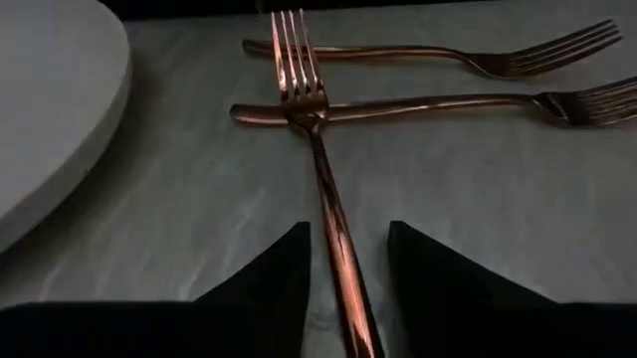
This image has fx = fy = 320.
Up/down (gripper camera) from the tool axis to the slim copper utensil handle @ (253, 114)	Up.
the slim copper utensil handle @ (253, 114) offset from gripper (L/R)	Left by 4.1 centimeters.
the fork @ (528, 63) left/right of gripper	Right.
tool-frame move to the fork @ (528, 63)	Right by 9.2 centimeters / up by 5.5 centimeters / forward by 7.1 centimeters.
